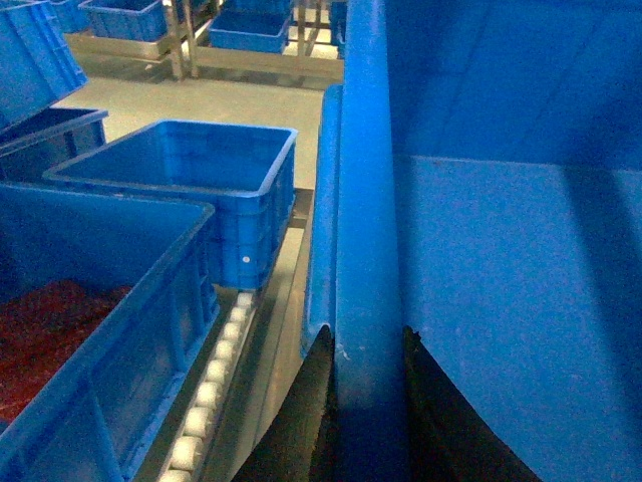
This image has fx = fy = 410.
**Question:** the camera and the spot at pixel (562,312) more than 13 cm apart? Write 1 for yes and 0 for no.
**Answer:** 1

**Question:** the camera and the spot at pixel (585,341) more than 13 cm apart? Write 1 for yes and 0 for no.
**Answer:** 1

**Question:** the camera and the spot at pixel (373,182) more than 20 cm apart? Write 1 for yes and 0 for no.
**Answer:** 0

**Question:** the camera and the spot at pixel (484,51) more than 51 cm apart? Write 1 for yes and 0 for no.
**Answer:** 0

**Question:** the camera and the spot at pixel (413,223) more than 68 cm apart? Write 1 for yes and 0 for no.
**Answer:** 0

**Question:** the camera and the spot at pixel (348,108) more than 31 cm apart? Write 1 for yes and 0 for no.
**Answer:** 0

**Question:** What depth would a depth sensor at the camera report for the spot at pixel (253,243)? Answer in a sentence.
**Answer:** In this image, the depth of the spot at pixel (253,243) is roughly 59.7 cm.

